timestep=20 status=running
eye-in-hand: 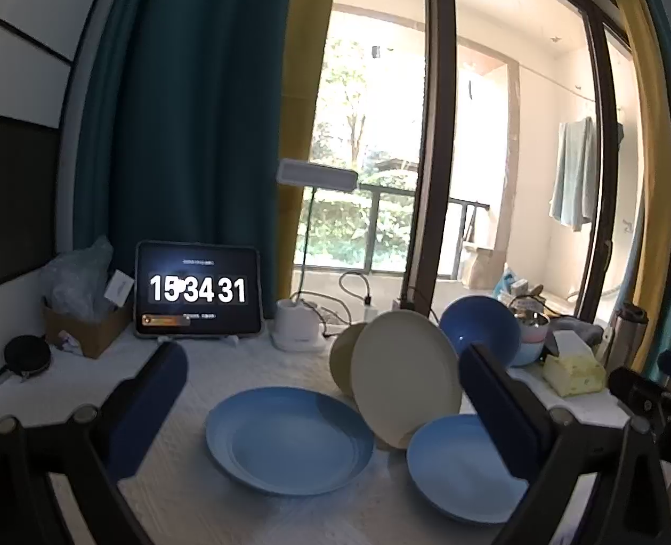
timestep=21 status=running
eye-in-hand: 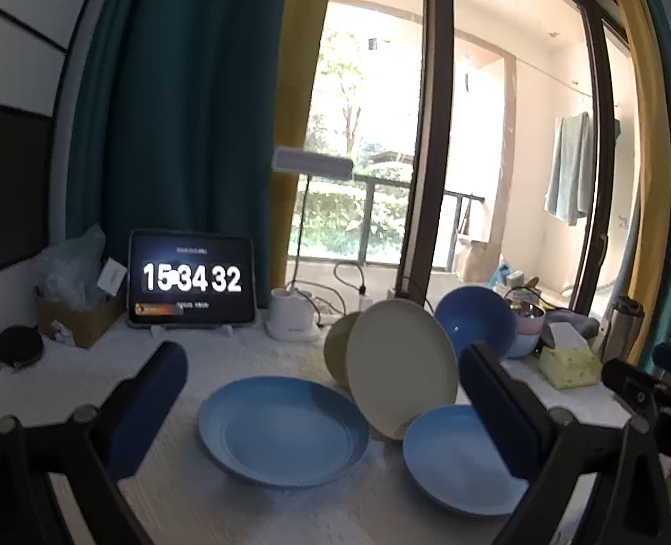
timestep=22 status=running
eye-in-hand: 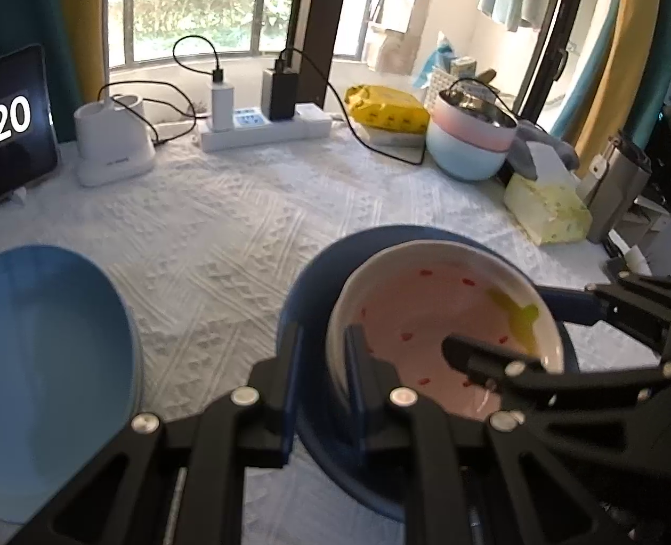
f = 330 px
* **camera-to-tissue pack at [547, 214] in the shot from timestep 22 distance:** 33 cm
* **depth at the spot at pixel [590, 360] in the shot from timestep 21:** 47 cm
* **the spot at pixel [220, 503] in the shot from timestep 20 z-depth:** 24 cm
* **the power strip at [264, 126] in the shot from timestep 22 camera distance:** 38 cm
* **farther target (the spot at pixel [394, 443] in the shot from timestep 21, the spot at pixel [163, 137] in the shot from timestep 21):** the spot at pixel [163, 137] in the shot from timestep 21
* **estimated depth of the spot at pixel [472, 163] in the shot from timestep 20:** 234 cm
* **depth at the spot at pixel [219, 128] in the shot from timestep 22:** 35 cm
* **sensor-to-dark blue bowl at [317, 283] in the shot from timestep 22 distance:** 15 cm
